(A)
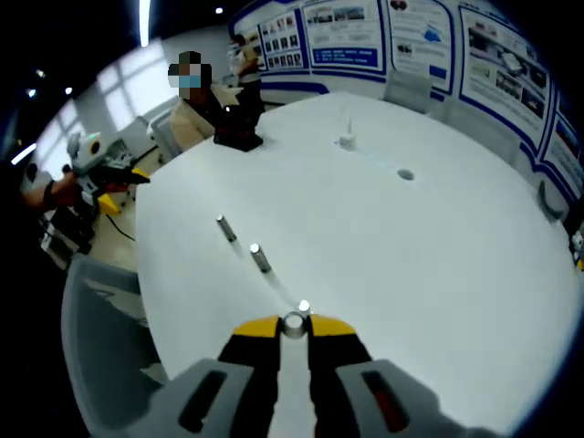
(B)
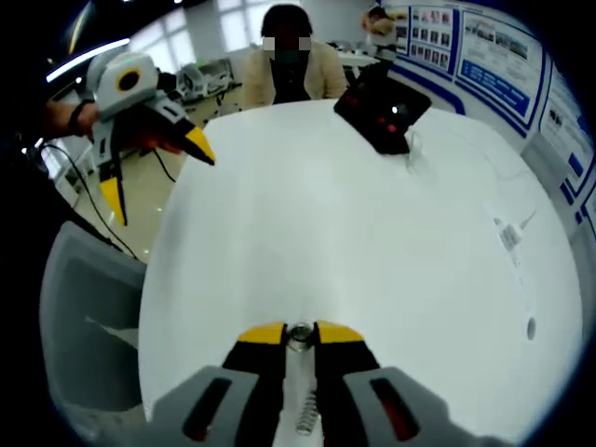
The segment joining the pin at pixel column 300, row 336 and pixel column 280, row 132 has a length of 0.390 metres.
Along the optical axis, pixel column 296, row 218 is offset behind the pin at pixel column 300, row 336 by 0.151 metres.
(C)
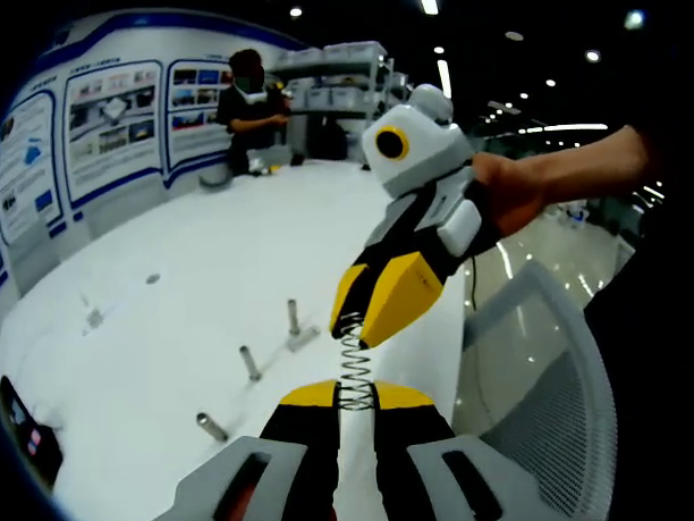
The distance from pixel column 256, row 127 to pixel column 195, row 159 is 1.142 metres.
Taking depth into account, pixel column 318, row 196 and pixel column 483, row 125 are 6.261 metres apart.
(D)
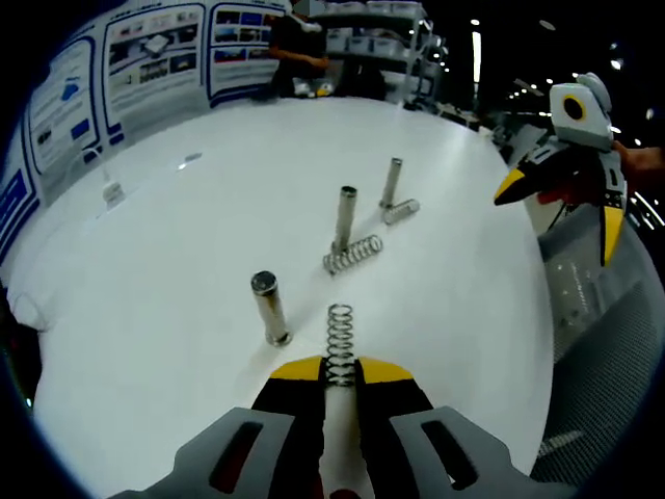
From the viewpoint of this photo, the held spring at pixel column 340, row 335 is 0.133 metres away.
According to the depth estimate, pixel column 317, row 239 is 0.194 metres from the camera.
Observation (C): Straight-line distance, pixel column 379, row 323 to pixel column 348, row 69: 2.862 metres.
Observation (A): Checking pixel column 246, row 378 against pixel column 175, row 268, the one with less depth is pixel column 246, row 378.
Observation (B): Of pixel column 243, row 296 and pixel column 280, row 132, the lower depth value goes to pixel column 243, row 296.
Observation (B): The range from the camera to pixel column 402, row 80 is 2.308 metres.
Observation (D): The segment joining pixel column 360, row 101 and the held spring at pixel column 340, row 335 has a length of 1.389 metres.
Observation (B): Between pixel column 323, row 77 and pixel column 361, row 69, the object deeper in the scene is pixel column 361, row 69.
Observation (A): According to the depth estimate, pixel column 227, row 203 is 0.387 metres from the camera.
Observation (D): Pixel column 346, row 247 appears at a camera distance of 0.184 metres.
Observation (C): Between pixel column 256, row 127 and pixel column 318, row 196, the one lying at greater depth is pixel column 256, row 127.
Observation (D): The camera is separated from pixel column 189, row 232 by 0.186 metres.
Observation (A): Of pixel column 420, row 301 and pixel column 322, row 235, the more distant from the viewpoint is pixel column 322, row 235.
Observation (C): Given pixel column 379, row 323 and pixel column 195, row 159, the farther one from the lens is pixel column 195, row 159.
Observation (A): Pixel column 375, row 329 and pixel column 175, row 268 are 0.339 metres apart.
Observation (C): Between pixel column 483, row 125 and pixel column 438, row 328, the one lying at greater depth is pixel column 483, row 125.
